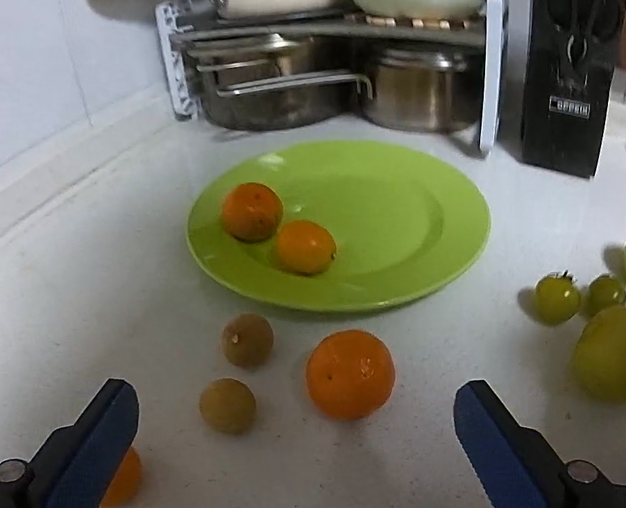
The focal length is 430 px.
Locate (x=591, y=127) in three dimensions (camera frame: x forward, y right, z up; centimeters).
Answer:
(33.4, 26.8, 12.3)

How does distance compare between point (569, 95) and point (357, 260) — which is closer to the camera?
point (357, 260)

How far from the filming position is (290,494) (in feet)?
0.535

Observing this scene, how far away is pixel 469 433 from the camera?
9.5 centimetres

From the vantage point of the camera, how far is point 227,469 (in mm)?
174

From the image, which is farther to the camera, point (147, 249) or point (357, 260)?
point (147, 249)

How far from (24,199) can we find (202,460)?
35.8cm

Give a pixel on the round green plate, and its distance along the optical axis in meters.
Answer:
(412, 226), 0.304 meters

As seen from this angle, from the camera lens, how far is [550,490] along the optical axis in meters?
0.061

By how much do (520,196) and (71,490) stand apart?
14.62 inches

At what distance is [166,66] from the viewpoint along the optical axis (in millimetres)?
490

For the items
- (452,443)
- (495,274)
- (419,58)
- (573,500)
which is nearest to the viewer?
(573,500)

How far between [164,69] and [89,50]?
0.415ft

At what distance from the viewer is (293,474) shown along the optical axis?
0.171 metres

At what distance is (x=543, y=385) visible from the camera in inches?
7.62

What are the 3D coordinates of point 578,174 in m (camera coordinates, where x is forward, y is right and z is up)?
(0.362, 0.265, 0.081)

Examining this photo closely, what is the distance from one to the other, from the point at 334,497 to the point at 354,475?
0.014 m

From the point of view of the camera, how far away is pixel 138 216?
0.357 meters
